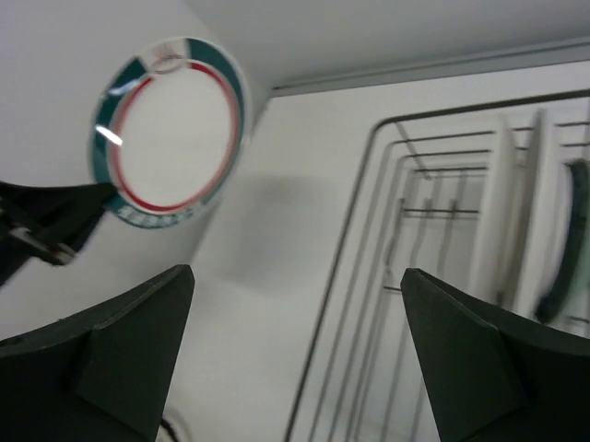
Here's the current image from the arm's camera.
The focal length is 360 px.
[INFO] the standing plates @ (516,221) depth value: 282 millimeters
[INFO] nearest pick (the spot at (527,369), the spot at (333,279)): the spot at (527,369)
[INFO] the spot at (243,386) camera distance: 540 millimeters
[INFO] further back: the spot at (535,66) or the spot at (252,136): the spot at (252,136)
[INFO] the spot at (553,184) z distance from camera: 254 millimeters
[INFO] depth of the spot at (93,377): 79 millimeters
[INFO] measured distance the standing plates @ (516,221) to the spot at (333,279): 288 millimeters
